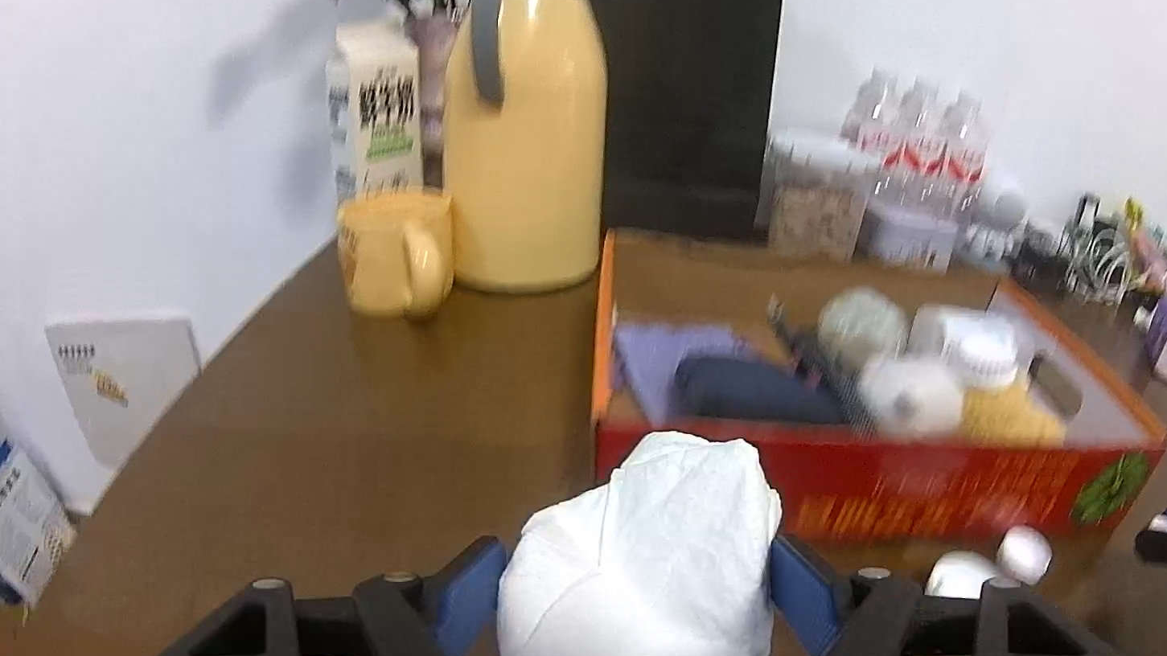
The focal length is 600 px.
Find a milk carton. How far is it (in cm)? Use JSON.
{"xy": [372, 70], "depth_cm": 44.4}
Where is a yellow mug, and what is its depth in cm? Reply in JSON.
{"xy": [395, 237], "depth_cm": 40.4}
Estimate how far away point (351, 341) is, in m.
0.40
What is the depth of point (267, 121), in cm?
60.5
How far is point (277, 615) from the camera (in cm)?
7.7
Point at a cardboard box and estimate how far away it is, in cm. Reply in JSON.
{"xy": [846, 487], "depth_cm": 24.2}
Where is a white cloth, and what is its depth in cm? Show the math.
Pixel: (636, 585)
Edges: (502, 577), (767, 569)
Size in pixels = sqrt((767 - 502)**2 + (577 - 569)**2) = 265 px
Actual size ~ 5.7 cm
Distance = focal length * actual size / size in pixels = 600 * 5.7 / 265 = 12.9 cm
